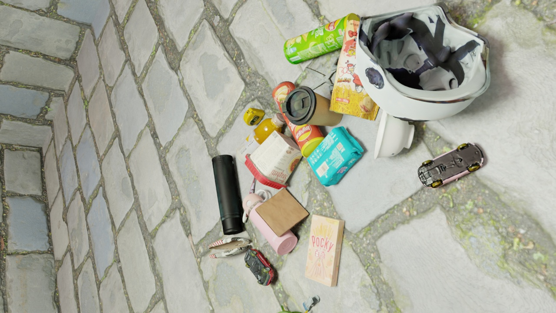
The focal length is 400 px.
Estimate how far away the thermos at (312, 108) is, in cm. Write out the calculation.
Edge pixels: (288, 93), (338, 123)
True size across the line of sight ≈ 14.0 cm
Apparent size = sqrt((338 - 288)^2 + (123 - 93)^2) = 58 px
Depth = focal length * true size / apparent size = 400 * 14.0 / 58 = 96.6 cm
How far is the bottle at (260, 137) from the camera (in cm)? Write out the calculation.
Edge pixels: (235, 157), (283, 117)
True size across the line of sight ≈ 17.7 cm
Apparent size = sqrt((283 - 235)^2 + (157 - 117)^2) = 62 px
Depth = focal length * true size / apparent size = 400 * 17.7 / 62 = 114.2 cm
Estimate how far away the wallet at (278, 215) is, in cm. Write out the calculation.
Edge pixels: (266, 224), (297, 199)
True size across the line of sight ≈ 10.2 cm
Apparent size = sqrt((297 - 266)^2 + (224 - 199)^2) = 40 px
Depth = focal length * true size / apparent size = 400 * 10.2 / 40 = 102.0 cm
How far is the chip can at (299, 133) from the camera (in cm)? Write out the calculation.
Edge pixels: (280, 83), (314, 149)
True size across the line of sight ≈ 19.6 cm
Apparent size = sqrt((314 - 280)^2 + (149 - 83)^2) = 74 px
Depth = focal length * true size / apparent size = 400 * 19.6 / 74 = 105.9 cm
